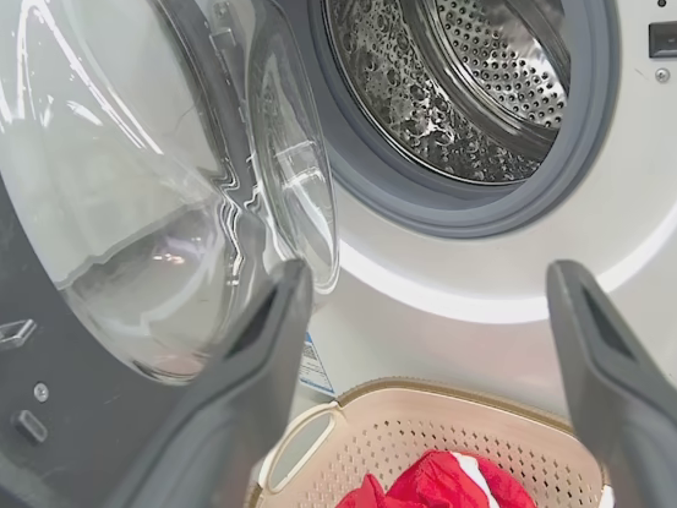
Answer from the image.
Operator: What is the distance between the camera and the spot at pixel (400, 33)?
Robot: 872 mm
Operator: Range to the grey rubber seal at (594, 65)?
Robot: 384 mm
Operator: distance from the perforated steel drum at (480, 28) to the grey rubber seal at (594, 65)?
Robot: 502 mm
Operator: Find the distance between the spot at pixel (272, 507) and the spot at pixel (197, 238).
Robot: 339 mm
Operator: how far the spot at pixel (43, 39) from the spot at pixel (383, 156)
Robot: 358 mm
